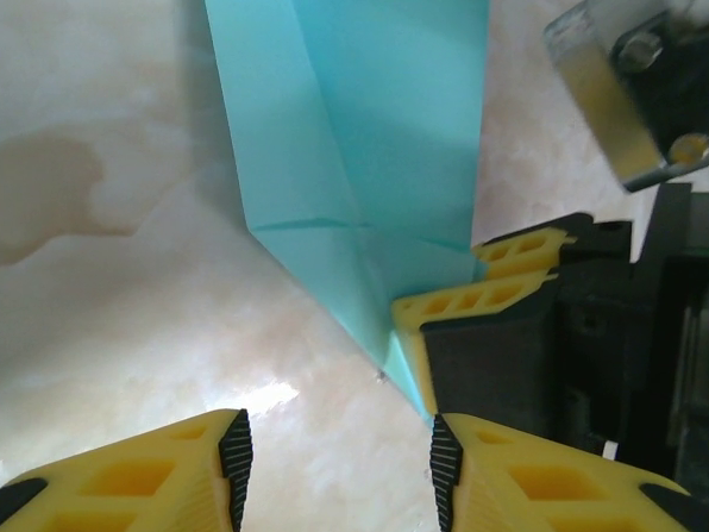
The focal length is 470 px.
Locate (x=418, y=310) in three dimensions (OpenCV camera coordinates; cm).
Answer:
(2.0, 1.4, 15.1)

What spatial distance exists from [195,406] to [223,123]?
0.081 m

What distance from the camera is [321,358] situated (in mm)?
160

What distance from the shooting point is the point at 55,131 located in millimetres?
106

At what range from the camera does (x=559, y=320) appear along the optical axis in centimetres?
11.6

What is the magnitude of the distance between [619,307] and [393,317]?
0.250 ft

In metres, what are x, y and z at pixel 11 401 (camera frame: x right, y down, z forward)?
(-0.079, 0.031, 0.104)

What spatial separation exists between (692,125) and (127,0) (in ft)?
0.418

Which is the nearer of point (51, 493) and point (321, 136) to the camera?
point (51, 493)

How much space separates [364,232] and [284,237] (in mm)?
31

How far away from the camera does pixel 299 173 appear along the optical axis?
0.148 metres

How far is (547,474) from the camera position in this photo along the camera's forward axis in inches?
2.83

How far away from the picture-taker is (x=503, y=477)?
0.066 m

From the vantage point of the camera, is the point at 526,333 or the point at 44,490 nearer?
the point at 44,490

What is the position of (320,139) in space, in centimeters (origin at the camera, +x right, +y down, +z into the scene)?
(-1.1, -4.1, 15.2)

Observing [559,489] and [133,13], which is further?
[133,13]

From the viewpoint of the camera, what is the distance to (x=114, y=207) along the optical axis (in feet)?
0.377

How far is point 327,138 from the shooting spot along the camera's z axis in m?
0.153

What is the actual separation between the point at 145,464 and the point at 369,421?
0.381ft

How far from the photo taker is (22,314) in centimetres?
10.4

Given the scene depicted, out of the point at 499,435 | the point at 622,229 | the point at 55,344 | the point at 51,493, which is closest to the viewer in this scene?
the point at 51,493

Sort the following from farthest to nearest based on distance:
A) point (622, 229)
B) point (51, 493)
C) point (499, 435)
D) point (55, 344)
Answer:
point (622, 229), point (55, 344), point (499, 435), point (51, 493)

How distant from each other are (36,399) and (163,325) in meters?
0.033
